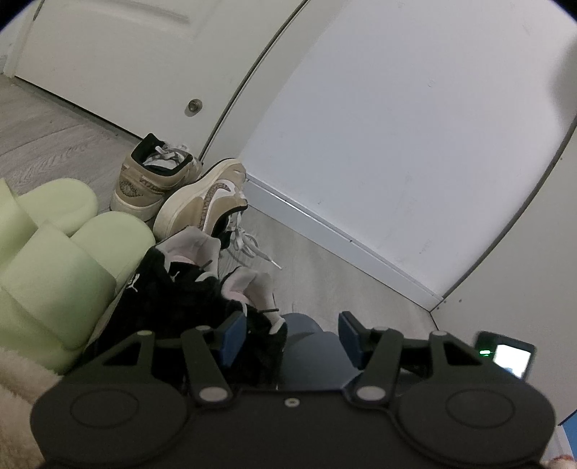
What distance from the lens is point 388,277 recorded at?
2.284ft

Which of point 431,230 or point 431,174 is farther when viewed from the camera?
point 431,230

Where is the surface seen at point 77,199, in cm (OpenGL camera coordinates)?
(-27.6, 6.2, -25.2)

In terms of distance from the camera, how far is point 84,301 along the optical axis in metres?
0.164

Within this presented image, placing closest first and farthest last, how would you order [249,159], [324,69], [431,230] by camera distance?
[324,69], [249,159], [431,230]

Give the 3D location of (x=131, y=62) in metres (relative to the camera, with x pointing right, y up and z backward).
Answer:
(-0.360, 0.410, -0.397)

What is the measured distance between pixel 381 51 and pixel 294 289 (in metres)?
0.505

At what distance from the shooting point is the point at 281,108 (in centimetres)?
48.6

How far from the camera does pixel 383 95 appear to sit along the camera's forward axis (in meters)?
0.467

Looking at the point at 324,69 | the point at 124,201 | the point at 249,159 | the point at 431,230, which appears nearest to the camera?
the point at 124,201

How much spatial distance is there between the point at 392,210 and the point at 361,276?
183 millimetres

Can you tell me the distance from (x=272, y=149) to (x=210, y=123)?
14.2 centimetres

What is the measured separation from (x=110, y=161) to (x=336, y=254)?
1.803 feet

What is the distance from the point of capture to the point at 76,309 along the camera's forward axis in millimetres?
155

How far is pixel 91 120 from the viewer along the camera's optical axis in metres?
0.449

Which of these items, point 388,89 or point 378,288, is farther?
point 378,288

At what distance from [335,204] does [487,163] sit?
42.4 centimetres

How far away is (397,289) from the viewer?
71.6cm

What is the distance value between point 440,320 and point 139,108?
99.3 cm

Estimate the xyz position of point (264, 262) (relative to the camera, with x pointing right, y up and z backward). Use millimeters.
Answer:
(-52, -25, -460)

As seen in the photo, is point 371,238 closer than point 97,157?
No

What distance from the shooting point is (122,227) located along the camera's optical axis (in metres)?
0.271

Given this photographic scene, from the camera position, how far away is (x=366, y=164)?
21.55 inches
